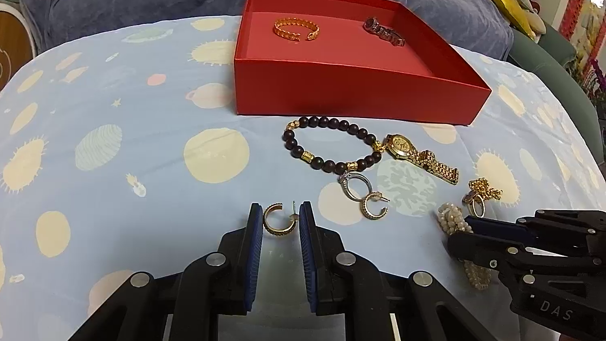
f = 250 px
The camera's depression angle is 54 deg.
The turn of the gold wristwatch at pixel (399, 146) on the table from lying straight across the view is 22 deg.
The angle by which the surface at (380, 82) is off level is 90 deg.
